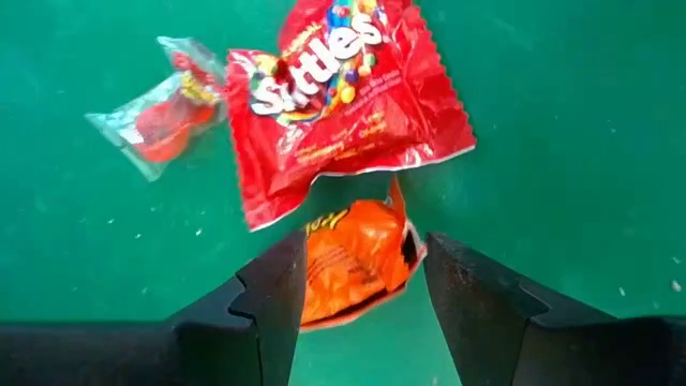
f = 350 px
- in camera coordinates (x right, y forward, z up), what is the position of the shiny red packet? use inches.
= (0.0, 4.4, 1.1)
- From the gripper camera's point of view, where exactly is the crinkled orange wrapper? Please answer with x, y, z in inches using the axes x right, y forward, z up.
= (0.1, 4.6, -0.9)
